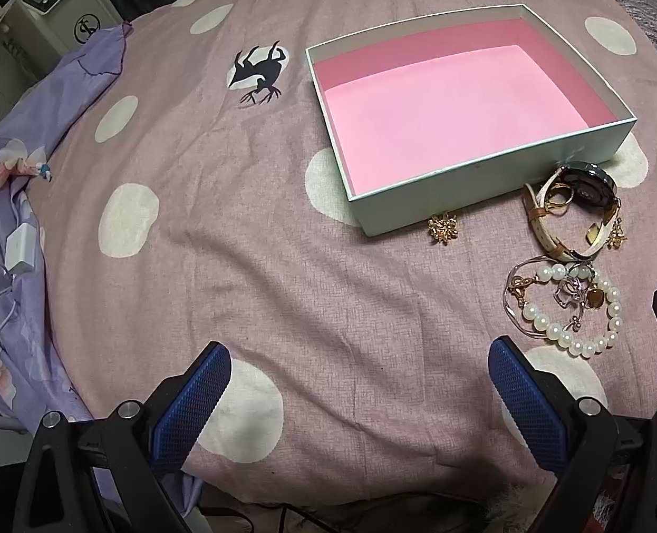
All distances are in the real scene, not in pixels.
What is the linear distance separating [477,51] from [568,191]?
0.521ft

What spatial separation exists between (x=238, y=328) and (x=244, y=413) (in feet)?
0.18

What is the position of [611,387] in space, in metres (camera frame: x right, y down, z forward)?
(0.165, 0.077, 0.127)

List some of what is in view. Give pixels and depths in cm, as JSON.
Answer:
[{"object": "bedspread", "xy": [254, 237], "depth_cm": 20.8}, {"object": "shallow box", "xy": [465, 106], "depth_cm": 21.1}]

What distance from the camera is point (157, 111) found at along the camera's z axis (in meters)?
0.29

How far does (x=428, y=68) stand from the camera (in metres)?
0.23

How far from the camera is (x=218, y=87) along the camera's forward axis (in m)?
0.28

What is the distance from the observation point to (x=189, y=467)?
179 millimetres

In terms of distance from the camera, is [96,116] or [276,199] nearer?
[276,199]

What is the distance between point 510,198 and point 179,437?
213mm

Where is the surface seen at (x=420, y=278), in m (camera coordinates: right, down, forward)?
(0.053, 0.007, 0.181)

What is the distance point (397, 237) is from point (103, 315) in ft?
0.79

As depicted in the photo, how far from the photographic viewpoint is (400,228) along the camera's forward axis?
199 millimetres

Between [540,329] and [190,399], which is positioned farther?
[540,329]

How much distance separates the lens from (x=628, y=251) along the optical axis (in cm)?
14.6

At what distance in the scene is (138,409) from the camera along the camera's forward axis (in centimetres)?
7.1

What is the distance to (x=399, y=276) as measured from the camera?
7.11 inches

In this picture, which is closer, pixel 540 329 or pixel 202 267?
pixel 540 329
